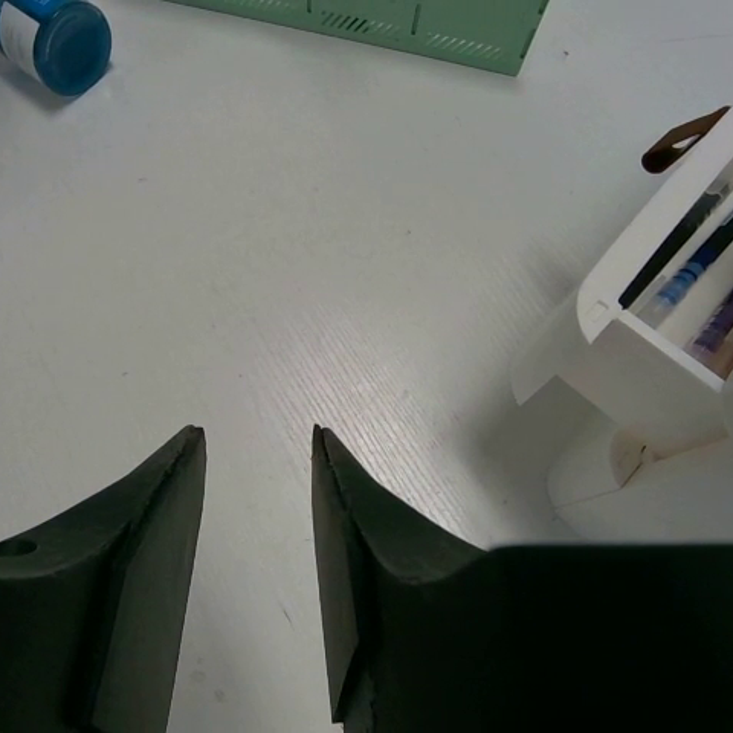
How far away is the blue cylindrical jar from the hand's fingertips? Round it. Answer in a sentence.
The blue cylindrical jar is 38 cm away.

